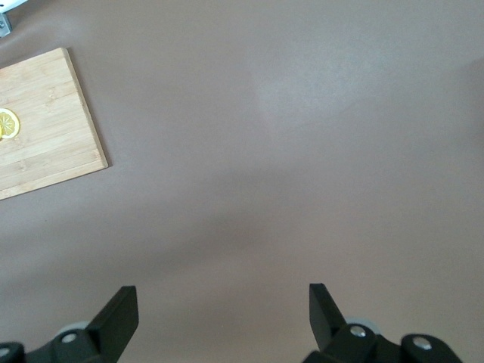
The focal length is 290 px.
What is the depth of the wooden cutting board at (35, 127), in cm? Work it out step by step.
Real size ≈ 24.0 cm
Edges: (14, 64), (54, 183)
Size in the image = √((54 − 14)² + (183 − 64)²) = 126 px
Distance = focal length × real size ÷ size in the image = 290 × 24.0 ÷ 126 = 55.2 cm
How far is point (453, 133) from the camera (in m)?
0.518
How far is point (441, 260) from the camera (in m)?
0.558
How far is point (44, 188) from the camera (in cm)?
62.0
